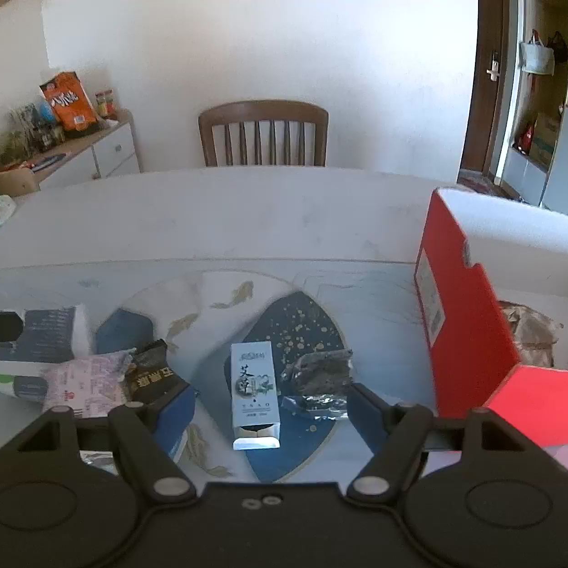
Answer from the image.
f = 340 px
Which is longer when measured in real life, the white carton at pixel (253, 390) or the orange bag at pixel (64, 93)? the orange bag
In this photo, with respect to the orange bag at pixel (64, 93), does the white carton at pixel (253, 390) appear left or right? right
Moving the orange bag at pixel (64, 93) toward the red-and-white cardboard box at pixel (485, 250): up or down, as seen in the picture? down
